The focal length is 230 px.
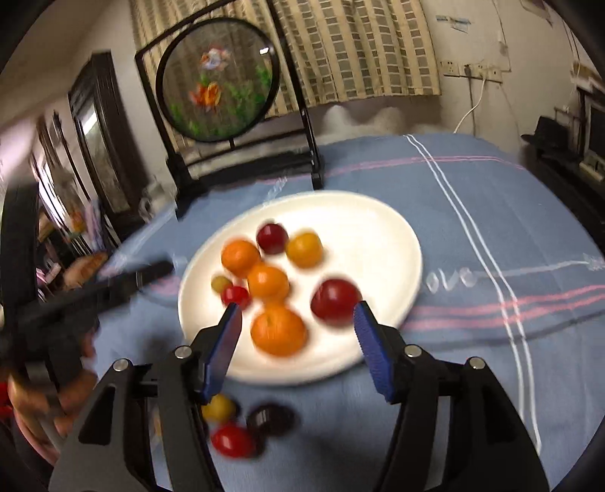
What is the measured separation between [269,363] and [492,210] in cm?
31.6

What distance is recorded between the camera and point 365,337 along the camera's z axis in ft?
0.320

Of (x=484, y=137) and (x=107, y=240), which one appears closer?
(x=484, y=137)

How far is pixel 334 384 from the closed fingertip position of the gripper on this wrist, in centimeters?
7.2

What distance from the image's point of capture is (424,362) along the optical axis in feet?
0.216

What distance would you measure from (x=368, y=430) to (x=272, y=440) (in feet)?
0.225

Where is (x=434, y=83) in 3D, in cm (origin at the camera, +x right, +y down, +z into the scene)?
(52.0, -63.1, 61.8)

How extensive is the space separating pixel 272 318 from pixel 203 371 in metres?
0.102

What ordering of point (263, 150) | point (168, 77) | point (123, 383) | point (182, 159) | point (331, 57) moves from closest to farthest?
point (123, 383)
point (168, 77)
point (182, 159)
point (331, 57)
point (263, 150)

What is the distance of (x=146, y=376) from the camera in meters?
0.061

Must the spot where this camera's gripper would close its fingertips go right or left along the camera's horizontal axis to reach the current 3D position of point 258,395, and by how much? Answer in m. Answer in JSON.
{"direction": "left", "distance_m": 0.034}

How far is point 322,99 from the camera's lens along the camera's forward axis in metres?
0.877

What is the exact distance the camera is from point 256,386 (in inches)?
6.44

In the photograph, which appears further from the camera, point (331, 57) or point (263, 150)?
point (263, 150)

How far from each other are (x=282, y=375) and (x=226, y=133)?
0.472 metres

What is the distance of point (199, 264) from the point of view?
27.1 centimetres

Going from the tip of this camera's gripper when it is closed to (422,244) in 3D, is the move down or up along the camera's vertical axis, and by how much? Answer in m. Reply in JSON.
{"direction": "up", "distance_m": 0.040}

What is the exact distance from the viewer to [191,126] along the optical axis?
43.6cm

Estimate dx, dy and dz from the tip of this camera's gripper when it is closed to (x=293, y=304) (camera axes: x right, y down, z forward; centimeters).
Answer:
(-0.7, 1.8, 8.9)

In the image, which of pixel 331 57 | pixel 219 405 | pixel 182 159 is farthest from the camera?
pixel 331 57

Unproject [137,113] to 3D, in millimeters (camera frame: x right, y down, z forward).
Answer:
(-1077, -883, 1065)

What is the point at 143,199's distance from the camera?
89.5 centimetres

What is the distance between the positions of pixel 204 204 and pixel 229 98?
248mm

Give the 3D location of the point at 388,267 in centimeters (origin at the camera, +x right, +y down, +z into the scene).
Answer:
(8.6, 2.0, 21.1)

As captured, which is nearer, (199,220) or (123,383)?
(123,383)

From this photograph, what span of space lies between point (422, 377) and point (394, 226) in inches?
7.65

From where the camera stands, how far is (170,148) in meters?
0.469
